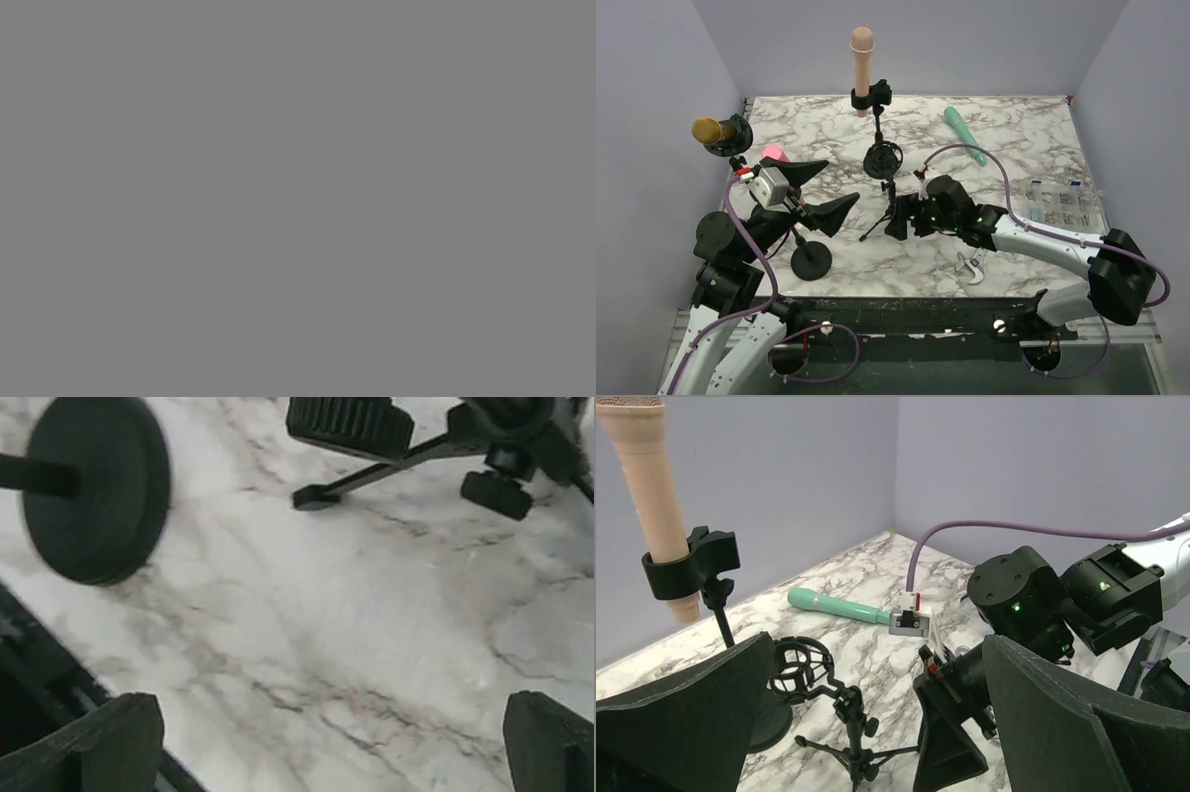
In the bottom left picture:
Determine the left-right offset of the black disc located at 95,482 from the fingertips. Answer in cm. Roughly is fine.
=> Estimate: 13 cm left.
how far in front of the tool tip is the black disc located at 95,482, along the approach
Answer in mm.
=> Estimated 189 mm.
